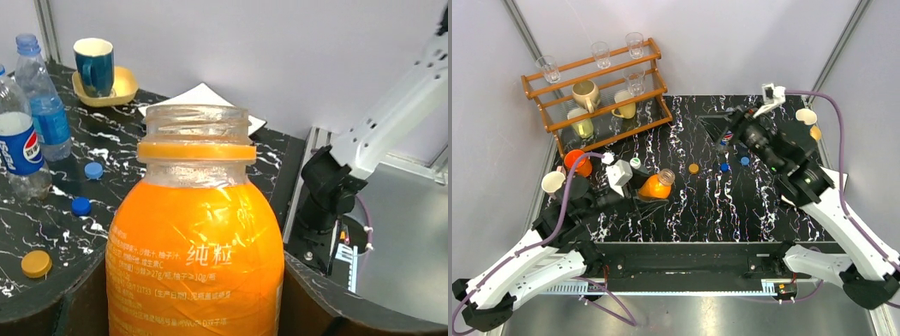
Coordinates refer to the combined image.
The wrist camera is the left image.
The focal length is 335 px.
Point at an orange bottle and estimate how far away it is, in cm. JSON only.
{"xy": [196, 284], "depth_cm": 9.5}
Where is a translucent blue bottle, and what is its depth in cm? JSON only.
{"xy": [42, 98], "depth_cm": 54.1}
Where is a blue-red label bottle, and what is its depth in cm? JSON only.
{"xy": [13, 141], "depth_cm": 47.2}
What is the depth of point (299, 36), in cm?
69.8
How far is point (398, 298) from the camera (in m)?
0.529
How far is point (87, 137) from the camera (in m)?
0.696
